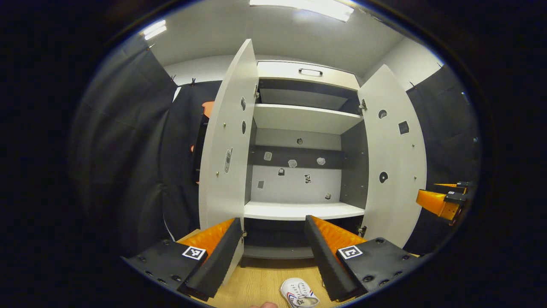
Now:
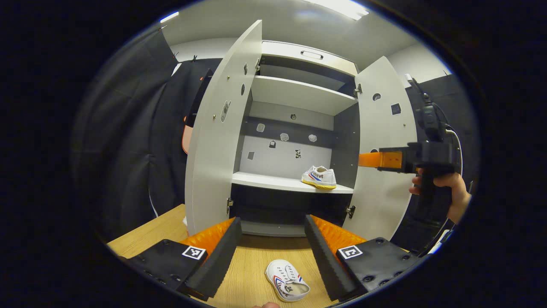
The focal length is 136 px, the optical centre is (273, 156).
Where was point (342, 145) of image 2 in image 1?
[352, 165]
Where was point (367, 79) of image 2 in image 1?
[370, 94]
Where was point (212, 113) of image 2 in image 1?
[215, 169]
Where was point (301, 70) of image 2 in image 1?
[301, 91]
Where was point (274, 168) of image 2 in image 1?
[286, 194]
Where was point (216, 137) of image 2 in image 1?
[223, 189]
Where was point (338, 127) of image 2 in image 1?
[346, 146]
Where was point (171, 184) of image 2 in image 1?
[184, 210]
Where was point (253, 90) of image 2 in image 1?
[256, 118]
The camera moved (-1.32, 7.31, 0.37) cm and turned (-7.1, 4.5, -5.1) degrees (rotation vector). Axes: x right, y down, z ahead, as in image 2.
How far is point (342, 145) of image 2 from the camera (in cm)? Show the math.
In image 1: (352, 165)
Lens distortion: too large to triangulate
Depth by eye ≈ 62.6 cm
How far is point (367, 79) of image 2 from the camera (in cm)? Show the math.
In image 1: (370, 94)
Lens distortion: too large to triangulate
Depth by eye ≈ 38.8 cm
